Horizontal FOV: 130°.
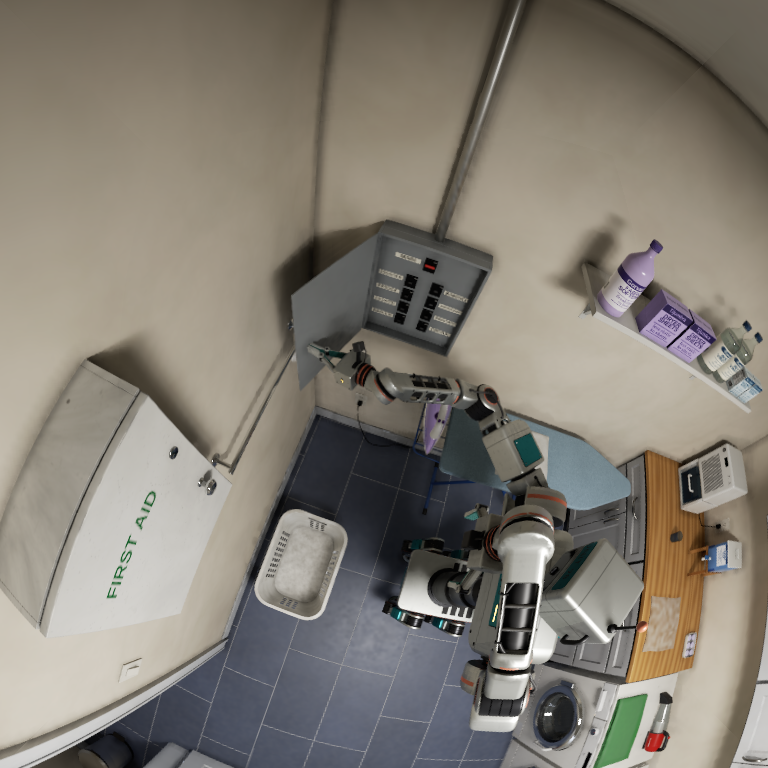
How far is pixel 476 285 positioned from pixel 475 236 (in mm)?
165

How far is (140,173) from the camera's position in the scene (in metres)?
0.326

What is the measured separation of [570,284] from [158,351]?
1.152 metres

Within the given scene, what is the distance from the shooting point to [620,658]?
1.003 meters

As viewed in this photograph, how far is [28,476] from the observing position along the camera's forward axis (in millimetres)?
254

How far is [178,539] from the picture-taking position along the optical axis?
1.672 ft

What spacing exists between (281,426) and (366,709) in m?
1.811

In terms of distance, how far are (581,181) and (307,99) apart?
747 mm

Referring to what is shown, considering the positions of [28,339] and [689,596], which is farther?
[689,596]

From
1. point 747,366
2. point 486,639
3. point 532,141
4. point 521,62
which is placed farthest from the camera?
point 747,366

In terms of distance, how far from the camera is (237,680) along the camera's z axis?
1.330 m

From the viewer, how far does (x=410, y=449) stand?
2.311m

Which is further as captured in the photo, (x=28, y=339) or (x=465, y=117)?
(x=465, y=117)

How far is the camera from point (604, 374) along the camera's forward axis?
1223 mm

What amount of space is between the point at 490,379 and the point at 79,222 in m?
1.514

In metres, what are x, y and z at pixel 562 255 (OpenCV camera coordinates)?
(0.550, -0.396, 0.891)

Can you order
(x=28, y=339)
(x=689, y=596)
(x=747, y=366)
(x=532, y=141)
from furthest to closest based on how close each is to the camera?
(x=689, y=596), (x=747, y=366), (x=532, y=141), (x=28, y=339)

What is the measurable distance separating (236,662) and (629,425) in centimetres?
259.5

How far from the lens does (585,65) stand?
0.426 metres

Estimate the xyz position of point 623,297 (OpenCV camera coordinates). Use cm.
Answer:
(61.1, -22.1, 69.3)

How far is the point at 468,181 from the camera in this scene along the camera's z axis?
80.6 cm

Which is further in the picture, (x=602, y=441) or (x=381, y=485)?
(x=381, y=485)

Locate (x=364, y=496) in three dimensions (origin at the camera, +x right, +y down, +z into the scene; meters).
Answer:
(-0.126, 0.724, 2.093)
